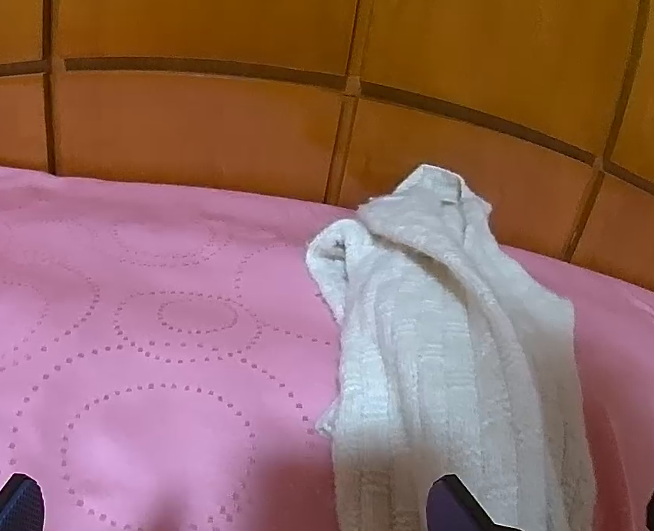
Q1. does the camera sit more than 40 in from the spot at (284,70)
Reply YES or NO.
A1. NO

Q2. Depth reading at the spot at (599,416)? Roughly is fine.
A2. About 12 in.

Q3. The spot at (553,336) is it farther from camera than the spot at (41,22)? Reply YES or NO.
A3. NO

